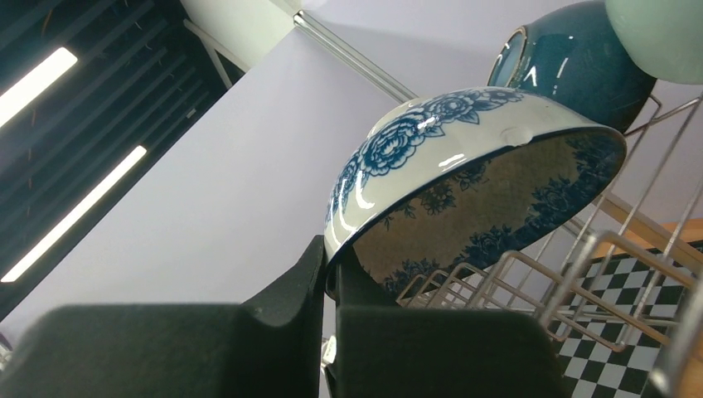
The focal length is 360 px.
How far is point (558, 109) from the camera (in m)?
0.11
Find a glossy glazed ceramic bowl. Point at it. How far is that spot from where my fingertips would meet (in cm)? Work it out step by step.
Where the fingertips would meet: pixel (334, 244), depth ~ 14.9 cm
Glossy glazed ceramic bowl: pixel (562, 60), depth ~ 21.5 cm
Ahead = object depth - fingertip depth = 21.5 - 14.9 = 6.6 cm
Right of the fingertips ~ 13.7 cm
Down from the fingertips ~ -10.3 cm
Total distance = sqrt(ahead**2 + right**2 + down**2) = sqrt(6.6**2 + 13.7**2 + (-10.3)**2) = 18.4 cm
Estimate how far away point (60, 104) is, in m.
1.85
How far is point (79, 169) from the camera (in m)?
2.19
